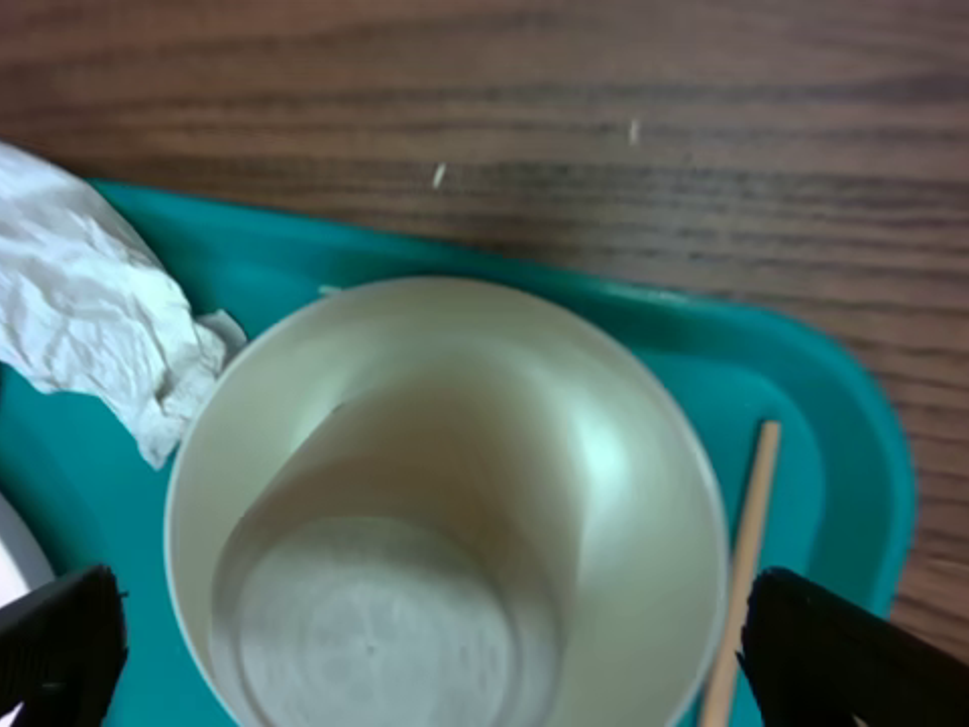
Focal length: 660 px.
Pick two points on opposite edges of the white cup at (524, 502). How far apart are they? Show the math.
Real size ≈ 11.4 cm
Opposite edges: (168, 502), (719, 502)
Size in the image = 719 - 168 = 551 px
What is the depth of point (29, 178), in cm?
16.9
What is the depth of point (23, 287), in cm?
16.0
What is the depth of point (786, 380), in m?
0.16
